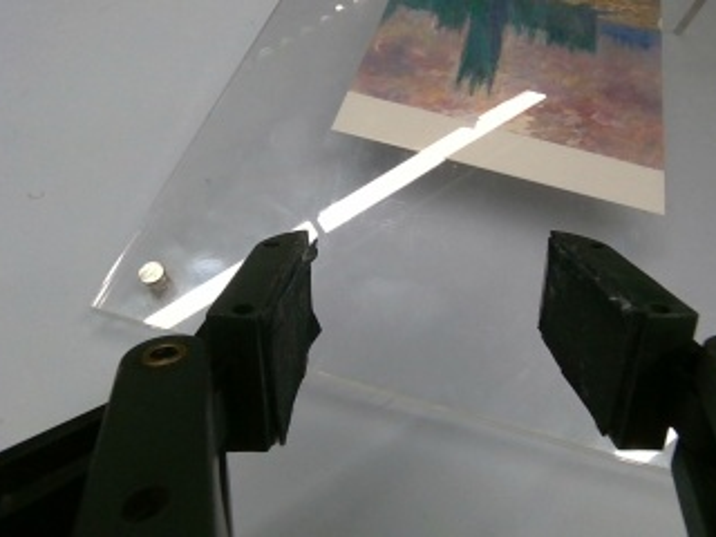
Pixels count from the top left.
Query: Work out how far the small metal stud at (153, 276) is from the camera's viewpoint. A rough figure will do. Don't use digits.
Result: one hundred seventy-one millimetres
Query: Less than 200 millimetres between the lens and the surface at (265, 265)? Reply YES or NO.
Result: YES
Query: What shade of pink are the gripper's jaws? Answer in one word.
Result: Black
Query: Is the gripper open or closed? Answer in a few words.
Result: It is open.
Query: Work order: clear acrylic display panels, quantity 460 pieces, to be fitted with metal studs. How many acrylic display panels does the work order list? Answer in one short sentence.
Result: The work order lists 460 pieces.
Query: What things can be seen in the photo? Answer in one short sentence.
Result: There is a gripper, a clear sheet with a small metal stud, and a colourful painted picture on a grey surface.
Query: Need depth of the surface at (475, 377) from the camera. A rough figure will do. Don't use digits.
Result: one hundred fifty-six millimetres
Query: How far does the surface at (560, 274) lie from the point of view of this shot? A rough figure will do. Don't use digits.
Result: ninety-seven millimetres
